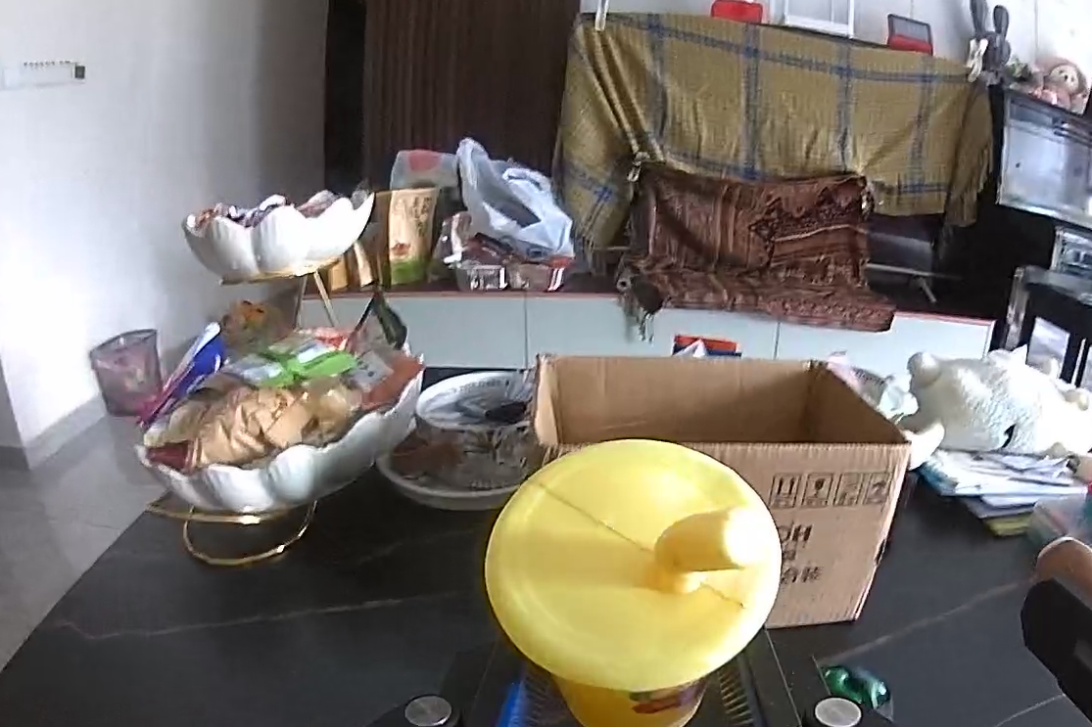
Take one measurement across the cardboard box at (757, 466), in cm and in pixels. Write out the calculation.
True span ≈ 24.3 cm
Edge pixels: (615, 357), (878, 559)
Span in the image = √((878 − 615)² + (559 − 357)²) = 332 px
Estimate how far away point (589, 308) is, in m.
1.48
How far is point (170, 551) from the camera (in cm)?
43.6
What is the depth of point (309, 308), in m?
1.47
